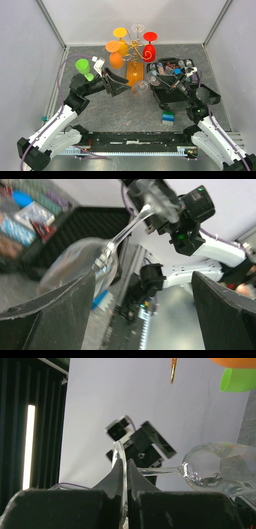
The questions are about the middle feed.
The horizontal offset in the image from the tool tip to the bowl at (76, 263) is 78 millimeters left.
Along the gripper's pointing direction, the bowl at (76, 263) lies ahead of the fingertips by 44 millimeters.
